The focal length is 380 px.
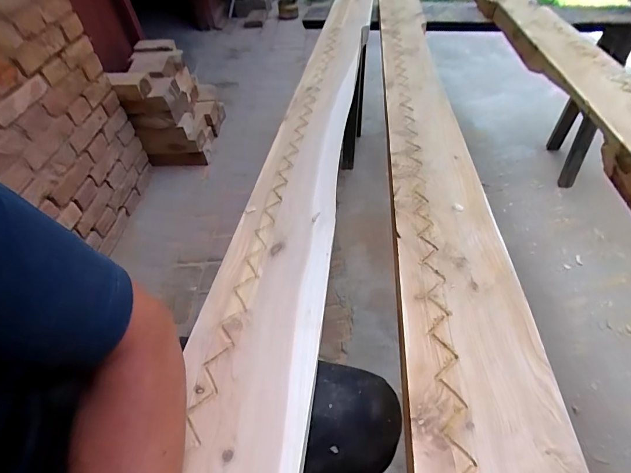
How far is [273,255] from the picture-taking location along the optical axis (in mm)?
467

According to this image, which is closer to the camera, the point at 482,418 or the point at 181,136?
the point at 482,418

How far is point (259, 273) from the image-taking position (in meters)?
0.444

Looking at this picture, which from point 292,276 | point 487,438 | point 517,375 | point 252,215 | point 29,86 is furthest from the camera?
point 29,86

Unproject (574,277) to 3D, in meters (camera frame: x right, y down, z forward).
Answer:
(0.774, 0.123, 1.150)

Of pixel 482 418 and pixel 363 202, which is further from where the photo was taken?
pixel 363 202

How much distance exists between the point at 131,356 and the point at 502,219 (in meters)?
1.314

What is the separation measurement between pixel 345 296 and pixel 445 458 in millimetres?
839

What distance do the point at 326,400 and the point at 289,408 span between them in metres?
0.075

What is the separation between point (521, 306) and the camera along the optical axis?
40.1cm

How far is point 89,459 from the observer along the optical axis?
24.6cm

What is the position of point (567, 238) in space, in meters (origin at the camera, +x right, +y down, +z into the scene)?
(0.829, 0.007, 1.265)

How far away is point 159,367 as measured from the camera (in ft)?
0.965

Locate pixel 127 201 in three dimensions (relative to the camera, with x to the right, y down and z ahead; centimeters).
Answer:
(-70.9, -13.0, 142.8)

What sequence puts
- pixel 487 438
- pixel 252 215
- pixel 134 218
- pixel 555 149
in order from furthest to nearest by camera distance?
pixel 555 149 > pixel 134 218 > pixel 252 215 > pixel 487 438

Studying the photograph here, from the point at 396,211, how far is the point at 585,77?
2.052 feet

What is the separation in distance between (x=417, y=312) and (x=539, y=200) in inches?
49.99

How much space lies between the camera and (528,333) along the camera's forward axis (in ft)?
1.233

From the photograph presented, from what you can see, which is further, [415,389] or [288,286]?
[288,286]

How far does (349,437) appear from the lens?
1.261 ft

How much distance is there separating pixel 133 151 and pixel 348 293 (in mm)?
1019

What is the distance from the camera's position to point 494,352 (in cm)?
36.3

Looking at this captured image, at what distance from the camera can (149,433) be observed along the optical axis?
268mm
